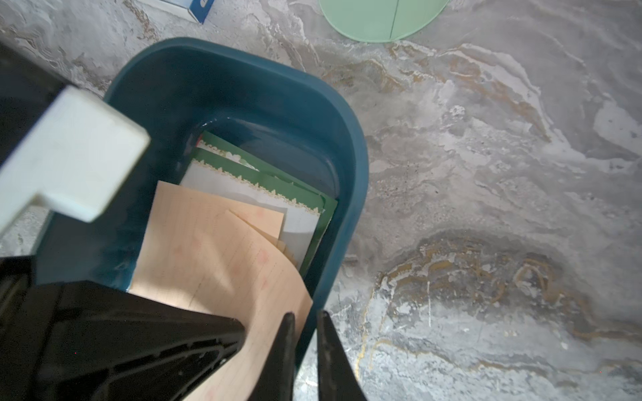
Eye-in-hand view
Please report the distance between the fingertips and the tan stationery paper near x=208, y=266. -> 82 millimeters
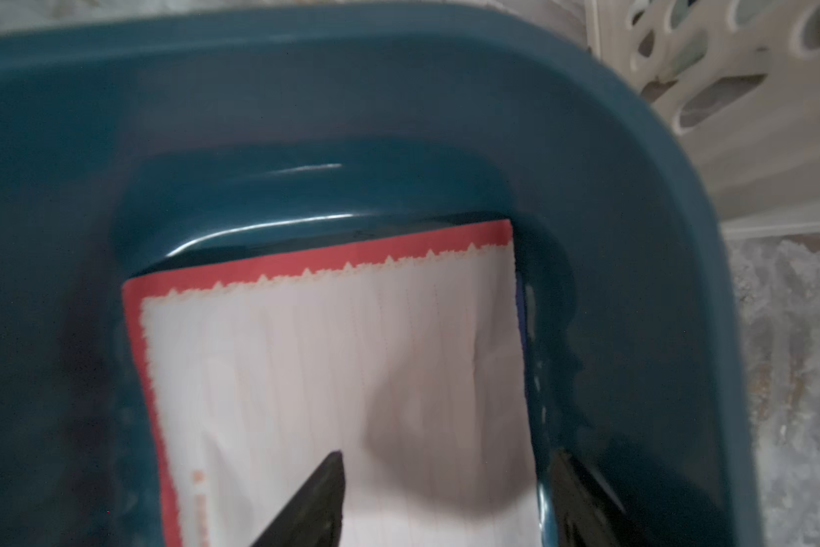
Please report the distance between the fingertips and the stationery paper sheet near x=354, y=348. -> 44 millimeters
